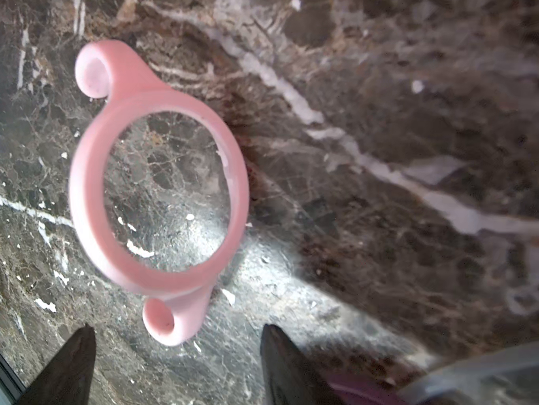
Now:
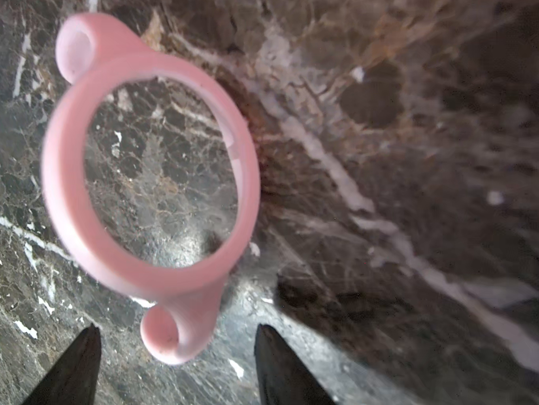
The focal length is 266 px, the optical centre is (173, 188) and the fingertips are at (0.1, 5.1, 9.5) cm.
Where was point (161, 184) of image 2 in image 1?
[148, 139]
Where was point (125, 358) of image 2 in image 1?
[133, 310]
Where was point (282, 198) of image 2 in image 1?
[248, 128]
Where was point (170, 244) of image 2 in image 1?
[161, 193]
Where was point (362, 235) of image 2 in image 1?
[316, 145]
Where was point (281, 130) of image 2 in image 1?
[241, 66]
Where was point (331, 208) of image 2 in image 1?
[288, 127]
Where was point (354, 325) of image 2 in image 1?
[320, 230]
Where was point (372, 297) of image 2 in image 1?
[332, 200]
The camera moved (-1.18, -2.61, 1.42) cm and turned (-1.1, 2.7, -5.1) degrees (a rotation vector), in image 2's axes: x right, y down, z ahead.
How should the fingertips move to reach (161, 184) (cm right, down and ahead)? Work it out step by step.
Same point in image 1: (148, 139)
Lens distortion: small
With the camera's turn undone = (148, 139) rotated by (1.1, -2.7, 5.1) degrees = (140, 131)
Shift in y = 131 - 184 = -53 px
Pixels from centre = 131 - 188 = -57 px
Depth = (focal length * move down - pixels from centre * move ahead) / shift = (266 * (-2.61) - (-57) * 1.42) / (-53) = (-694.26 - (-80.94)) / (-53) = -613.32 / (-53) = 11.6 cm
Right of the camera = (x - centre x) * depth / focal length = (161 - 173) * 11.6 / 266 = -0.5 cm
Down from the camera = (y - centre y) * depth / focal length = (184 - 188) * 11.6 / 266 = -0.2 cm
From the fingertips = (right, down, depth) - fingertips = (-0.5, -0.2, 11.6) - (0.1, 5.1, 9.5) = (-0.6, -5.3, 2.1) cm
Between the fingers? no
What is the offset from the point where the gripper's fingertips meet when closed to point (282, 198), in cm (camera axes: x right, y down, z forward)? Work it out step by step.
Same point in image 1: (248, 128)
Lens distortion: small
With the camera's turn undone = (248, 128) rotated by (1.1, -2.7, 5.1) degrees = (240, 130)
Shift in y = 130 - 198 = -68 px
Pixels from centre = 130 - 188 = -58 px
Depth = (focal length * move down - pixels from centre * move ahead) / shift = (266 * (-2.61) - (-58) * 1.42) / (-68) = (-694.26 - (-82.36)) / (-68) = -611.9 / (-68) = 9.0 cm
Right of the camera = (x - centre x) * depth / focal length = (282 - 173) * 9.0 / 266 = 3.7 cm
Down from the camera = (y - centre y) * depth / focal length = (198 - 188) * 9.0 / 266 = 0.3 cm
From the fingertips = (right, down, depth) - fingertips = (3.7, 0.3, 9.0) - (0.1, 5.1, 9.5) = (3.6, -4.8, -0.5) cm
Between the fingers? no
